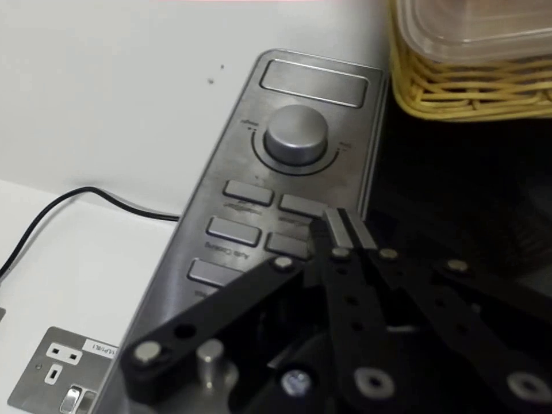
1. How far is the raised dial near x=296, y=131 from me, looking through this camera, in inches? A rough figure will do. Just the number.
8
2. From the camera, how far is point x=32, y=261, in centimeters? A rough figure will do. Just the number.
49
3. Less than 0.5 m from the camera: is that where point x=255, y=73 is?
yes
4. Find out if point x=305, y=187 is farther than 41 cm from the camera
no
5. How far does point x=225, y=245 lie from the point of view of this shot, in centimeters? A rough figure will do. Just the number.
17
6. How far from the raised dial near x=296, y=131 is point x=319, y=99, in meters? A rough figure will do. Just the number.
0.04
